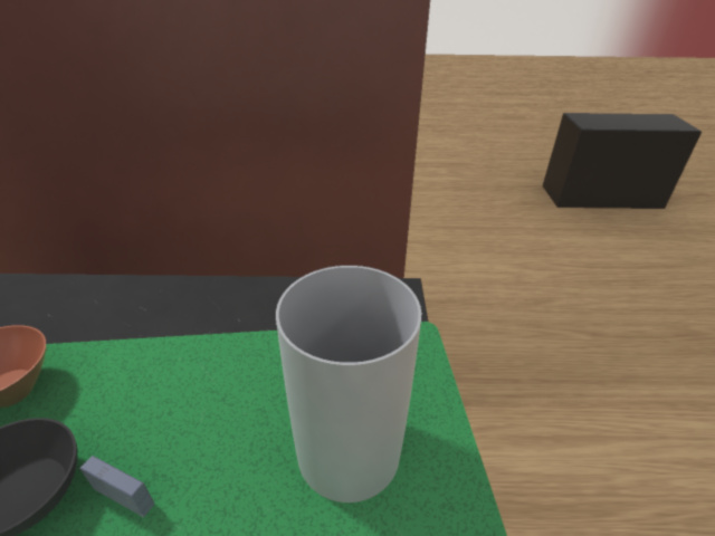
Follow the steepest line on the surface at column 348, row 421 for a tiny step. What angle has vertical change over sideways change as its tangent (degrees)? 90°
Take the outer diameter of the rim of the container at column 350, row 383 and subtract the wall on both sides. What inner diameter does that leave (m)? 0.088 metres
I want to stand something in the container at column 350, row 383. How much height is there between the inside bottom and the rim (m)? 0.156 metres
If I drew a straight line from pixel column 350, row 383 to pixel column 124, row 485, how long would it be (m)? 0.199 metres
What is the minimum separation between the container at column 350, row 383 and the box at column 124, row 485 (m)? 0.110 metres
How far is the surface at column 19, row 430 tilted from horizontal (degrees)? 73°
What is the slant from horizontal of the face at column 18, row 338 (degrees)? 62°
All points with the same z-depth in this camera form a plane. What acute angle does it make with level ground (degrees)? 53°
